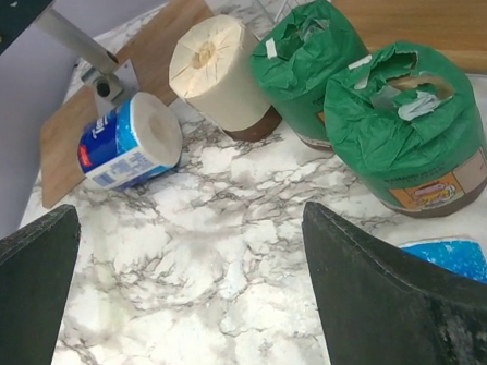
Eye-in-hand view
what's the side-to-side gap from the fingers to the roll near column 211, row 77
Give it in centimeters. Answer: right 1.4
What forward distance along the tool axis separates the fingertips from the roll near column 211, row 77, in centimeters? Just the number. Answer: 28.6
